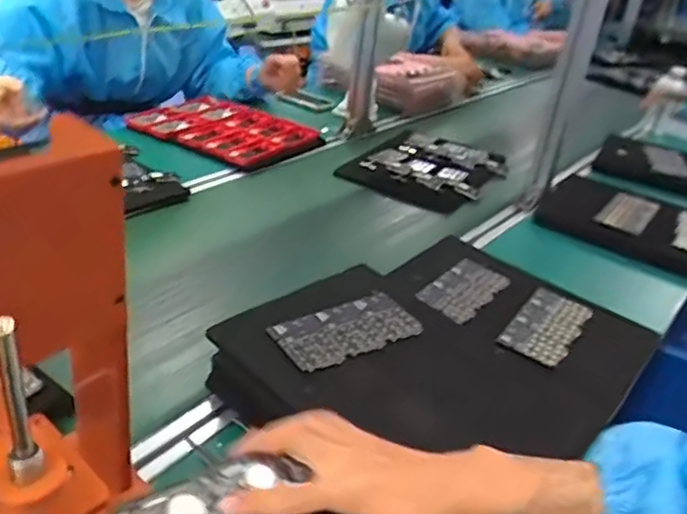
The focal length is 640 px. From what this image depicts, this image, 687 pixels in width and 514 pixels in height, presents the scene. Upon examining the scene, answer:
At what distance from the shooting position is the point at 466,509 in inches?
15.75

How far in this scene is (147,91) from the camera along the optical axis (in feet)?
4.37

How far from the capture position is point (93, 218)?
33.8 cm

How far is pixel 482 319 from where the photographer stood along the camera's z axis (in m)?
0.83

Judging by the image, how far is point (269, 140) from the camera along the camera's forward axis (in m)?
1.18

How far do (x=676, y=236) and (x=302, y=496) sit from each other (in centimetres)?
126.8

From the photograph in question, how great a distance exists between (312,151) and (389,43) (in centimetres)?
32.7

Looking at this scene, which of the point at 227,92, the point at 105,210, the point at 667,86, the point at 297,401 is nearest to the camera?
the point at 105,210

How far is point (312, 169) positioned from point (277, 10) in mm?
854

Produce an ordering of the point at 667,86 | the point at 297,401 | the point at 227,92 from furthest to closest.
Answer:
the point at 667,86, the point at 227,92, the point at 297,401

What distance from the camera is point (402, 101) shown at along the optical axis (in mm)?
1466

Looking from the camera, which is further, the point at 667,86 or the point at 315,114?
the point at 667,86

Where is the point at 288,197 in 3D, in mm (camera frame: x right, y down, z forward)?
(-99, -108, 1158)

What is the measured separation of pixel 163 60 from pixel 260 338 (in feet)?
2.79

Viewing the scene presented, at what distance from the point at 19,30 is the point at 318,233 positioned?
0.64 metres

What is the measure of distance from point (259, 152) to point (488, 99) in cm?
115.3

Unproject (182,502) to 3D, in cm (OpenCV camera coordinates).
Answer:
(-9.6, 14.7, 38.1)

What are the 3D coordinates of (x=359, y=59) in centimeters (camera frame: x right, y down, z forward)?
(2.8, -35.8, 115.4)

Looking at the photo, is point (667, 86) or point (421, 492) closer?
point (421, 492)

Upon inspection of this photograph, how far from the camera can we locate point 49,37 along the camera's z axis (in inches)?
45.08

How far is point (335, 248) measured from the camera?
1217 mm

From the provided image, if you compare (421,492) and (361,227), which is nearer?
(421,492)

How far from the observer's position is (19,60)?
1149 mm
